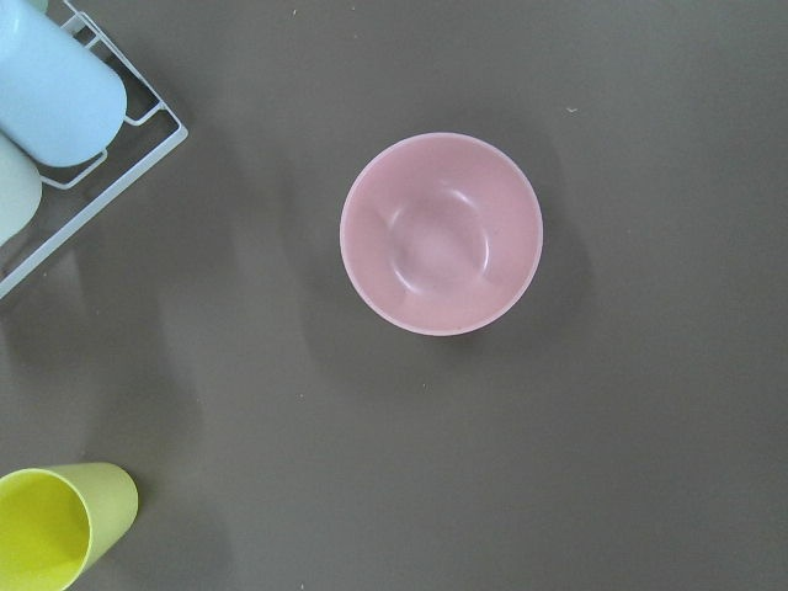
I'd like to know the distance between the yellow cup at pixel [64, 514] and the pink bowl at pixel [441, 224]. The actual distance between the yellow cup at pixel [64, 514] and the pink bowl at pixel [441, 224] is close to 34.4 centimeters.
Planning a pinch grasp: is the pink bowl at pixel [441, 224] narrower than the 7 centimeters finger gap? no
